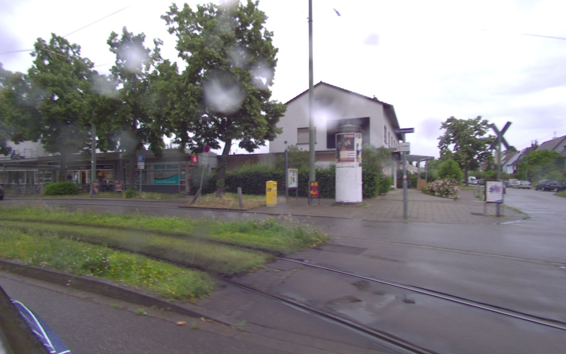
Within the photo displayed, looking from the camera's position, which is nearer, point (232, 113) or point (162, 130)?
point (232, 113)

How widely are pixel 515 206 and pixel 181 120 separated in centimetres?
1859

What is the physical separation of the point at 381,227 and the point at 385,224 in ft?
1.94

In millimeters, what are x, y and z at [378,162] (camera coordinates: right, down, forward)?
(6280, -918, 19907)

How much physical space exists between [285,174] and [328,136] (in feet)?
26.0

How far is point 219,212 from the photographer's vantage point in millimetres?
14347

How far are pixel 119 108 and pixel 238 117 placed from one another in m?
8.85

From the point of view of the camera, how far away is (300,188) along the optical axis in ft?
70.1

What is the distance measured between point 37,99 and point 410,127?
26.3 m

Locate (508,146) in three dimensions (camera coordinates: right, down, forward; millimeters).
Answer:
(9808, -1305, 13249)

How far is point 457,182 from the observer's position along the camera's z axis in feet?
75.3

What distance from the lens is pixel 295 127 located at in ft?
88.1

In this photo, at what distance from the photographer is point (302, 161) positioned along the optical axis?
81.3 ft

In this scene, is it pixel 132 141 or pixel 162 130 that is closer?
pixel 162 130

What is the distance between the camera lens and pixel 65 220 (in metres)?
10.1

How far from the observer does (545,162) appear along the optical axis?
217 ft

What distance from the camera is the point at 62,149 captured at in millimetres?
24206

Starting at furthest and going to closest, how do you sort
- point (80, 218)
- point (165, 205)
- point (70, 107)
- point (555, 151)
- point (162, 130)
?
1. point (555, 151)
2. point (70, 107)
3. point (162, 130)
4. point (165, 205)
5. point (80, 218)

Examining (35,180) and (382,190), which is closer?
(382,190)

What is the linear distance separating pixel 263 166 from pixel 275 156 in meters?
2.76

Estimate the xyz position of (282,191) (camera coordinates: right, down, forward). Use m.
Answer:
(-0.05, 1.03, 22.12)

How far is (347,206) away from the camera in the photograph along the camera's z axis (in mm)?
15499

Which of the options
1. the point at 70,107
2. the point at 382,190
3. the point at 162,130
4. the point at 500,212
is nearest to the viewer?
the point at 500,212
